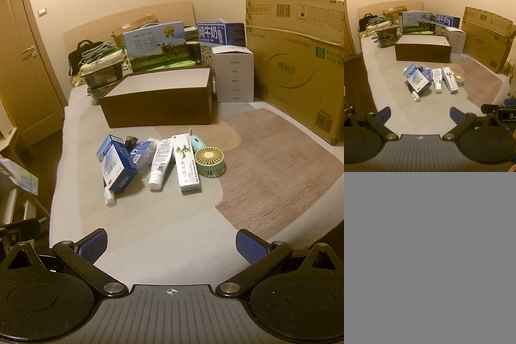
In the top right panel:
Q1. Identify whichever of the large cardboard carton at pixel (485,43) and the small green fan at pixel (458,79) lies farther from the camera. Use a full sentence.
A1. In this photo, of the large cardboard carton at pixel (485,43) and the small green fan at pixel (458,79), the more distant one is the large cardboard carton.

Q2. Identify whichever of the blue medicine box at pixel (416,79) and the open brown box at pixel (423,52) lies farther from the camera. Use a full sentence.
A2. In this photo, of the blue medicine box at pixel (416,79) and the open brown box at pixel (423,52), the more distant one is the open brown box.

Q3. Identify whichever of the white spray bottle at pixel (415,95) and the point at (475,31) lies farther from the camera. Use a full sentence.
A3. In this photo, of the white spray bottle at pixel (415,95) and the point at (475,31), the more distant one is the point at (475,31).

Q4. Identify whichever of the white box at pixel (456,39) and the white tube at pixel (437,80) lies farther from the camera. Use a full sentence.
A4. In this photo, of the white box at pixel (456,39) and the white tube at pixel (437,80), the more distant one is the white box.

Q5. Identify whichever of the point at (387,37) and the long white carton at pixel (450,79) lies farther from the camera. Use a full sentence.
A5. In this photo, of the point at (387,37) and the long white carton at pixel (450,79), the more distant one is the point at (387,37).

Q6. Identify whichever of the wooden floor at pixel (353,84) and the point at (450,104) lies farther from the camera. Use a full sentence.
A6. In this photo, of the wooden floor at pixel (353,84) and the point at (450,104), the more distant one is the wooden floor at pixel (353,84).

